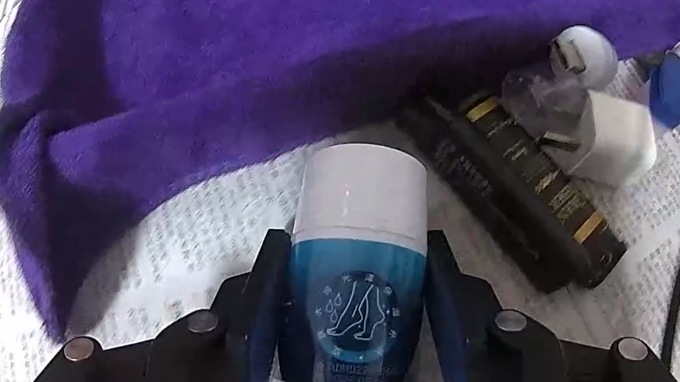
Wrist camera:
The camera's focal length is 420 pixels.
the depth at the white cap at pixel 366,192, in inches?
4 in.

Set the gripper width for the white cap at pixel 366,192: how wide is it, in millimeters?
32 mm.

